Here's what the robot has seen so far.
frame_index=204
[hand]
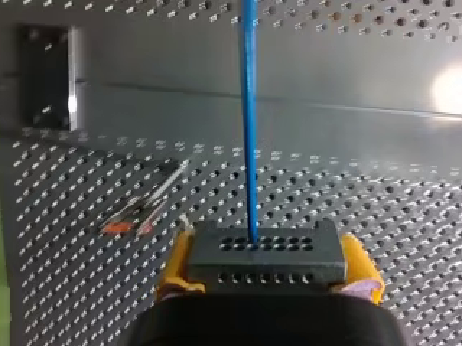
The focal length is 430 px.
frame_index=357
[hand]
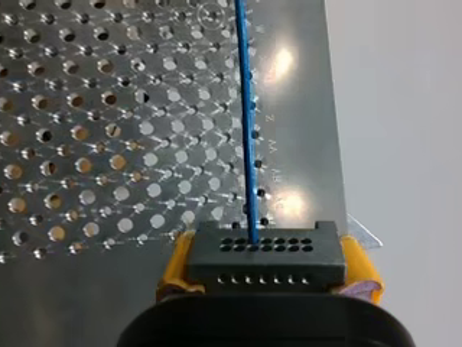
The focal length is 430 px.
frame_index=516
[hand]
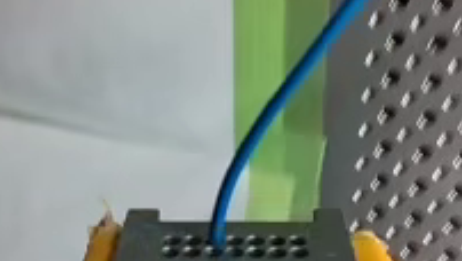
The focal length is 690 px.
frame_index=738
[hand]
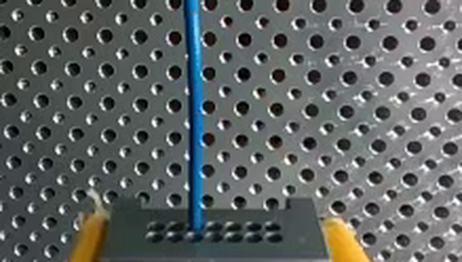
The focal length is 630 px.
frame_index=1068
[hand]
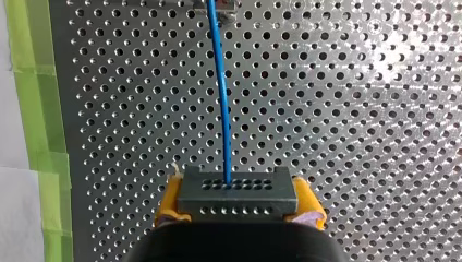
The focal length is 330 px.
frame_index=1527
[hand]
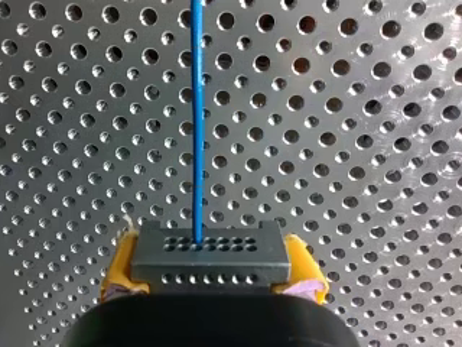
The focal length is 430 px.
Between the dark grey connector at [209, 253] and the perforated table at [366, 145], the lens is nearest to the dark grey connector.
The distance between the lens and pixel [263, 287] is 0.11 meters.
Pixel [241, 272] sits 0.11 meters from the camera.
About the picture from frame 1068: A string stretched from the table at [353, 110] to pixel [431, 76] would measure 0.09 meters.
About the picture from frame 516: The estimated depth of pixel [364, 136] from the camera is 0.37 meters.
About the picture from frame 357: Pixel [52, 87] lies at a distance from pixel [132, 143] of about 0.06 meters.
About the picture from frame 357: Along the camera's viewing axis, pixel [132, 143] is 0.28 meters out.
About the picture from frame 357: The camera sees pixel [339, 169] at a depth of 0.31 meters.
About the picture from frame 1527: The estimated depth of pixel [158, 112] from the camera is 0.25 meters.
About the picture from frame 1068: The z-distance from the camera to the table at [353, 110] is 0.36 meters.
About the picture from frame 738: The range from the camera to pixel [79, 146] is 0.38 meters.
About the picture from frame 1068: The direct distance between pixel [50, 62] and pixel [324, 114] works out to 0.31 meters.
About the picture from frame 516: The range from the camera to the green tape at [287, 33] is 0.36 meters.
